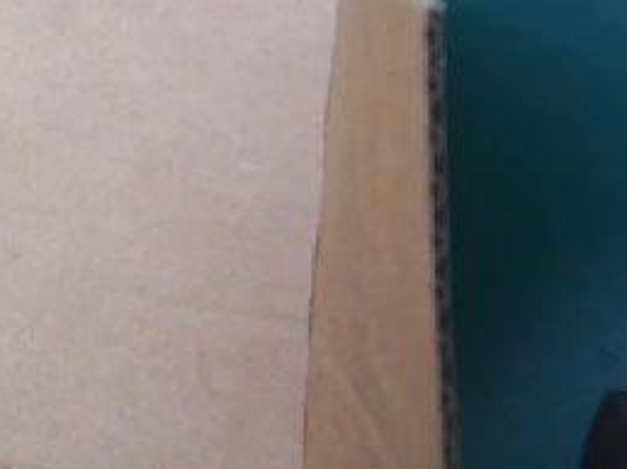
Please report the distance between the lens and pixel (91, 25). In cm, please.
20.2

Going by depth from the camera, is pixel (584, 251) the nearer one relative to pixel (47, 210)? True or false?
true

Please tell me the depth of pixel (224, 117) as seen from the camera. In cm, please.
19.8

